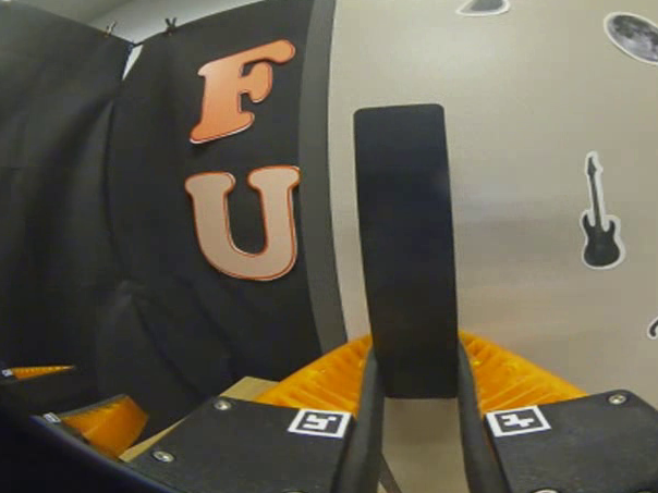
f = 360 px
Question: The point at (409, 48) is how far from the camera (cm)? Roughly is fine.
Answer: 15 cm

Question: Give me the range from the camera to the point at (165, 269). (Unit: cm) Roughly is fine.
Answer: 64 cm

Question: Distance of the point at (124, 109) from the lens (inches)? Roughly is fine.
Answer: 24 in

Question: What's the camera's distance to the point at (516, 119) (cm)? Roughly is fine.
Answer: 14 cm

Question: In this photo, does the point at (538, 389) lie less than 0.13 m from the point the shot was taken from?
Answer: Yep

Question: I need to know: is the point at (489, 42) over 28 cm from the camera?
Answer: Nope

